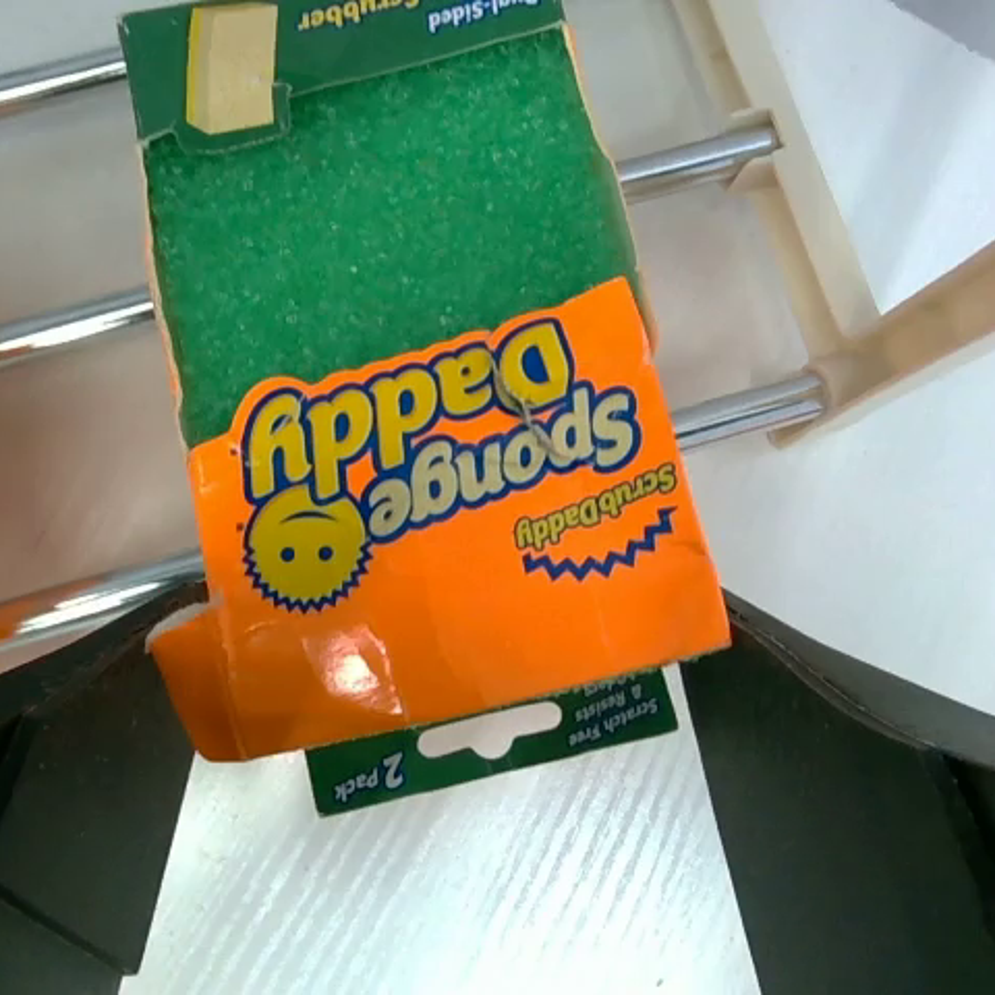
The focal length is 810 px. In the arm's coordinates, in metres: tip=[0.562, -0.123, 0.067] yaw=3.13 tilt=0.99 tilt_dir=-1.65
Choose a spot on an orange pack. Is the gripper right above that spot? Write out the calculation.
Orange pack: at (452, 527)
Going straight down, the gripper lands at: (442, 603)
Offset right in the picture ≈ -0.003 m
Offset up in the picture ≈ 0.010 m
Picture right, in the arm's axes = (cos(yaw), sin(yaw)) = (cos(3.13), sin(3.13)) = (-1.000, 0.012)
Picture up, in the arm's axes = (-sin(yaw), cos(yaw)) = (-0.012, -1.000)
Move = offset right * picture right + offset up * picture up = -0.003 * (-1.000, 0.012) + 0.010 * (-0.012, -1.000) = (0.003, -0.010) m
New position = tip + move = (0.562, -0.123) + (0.003, -0.010) = (0.565, -0.133) m
Length of the move = sqrt(0.003^2 + (-0.010)^2) = 0.010 m
Lined up (within 0.02 m)? 0.010 < 0.02, so yes
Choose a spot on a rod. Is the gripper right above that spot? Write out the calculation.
Rod: at (65, 610)
Going straight down, the gripper lands at: (442, 603)
Offset right in the picture ≈ -0.074 m
Offset up in the picture ≈ -0.002 m
Picture right, in the arm's axes = (cos(yaw), sin(yaw)) = (cos(3.13), sin(3.13)) = (-1.000, 0.012)
Picture up, in the arm's axes = (-sin(yaw), cos(yaw)) = (-0.012, -1.000)
Move = offset right * picture right + offset up * picture up = -0.074 * (-1.000, 0.012) + (-0.002) * (-0.012, -1.000) = (0.074, 0.001) m
New position = tip + move = (0.562, -0.123) + (0.074, 0.001) = (0.636, -0.122) m
Length of the move = sqrt(0.074^2 + 0.001^2) = 0.074 m
Lined up (within 0.02 m)? 0.074 >= 0.02, so no
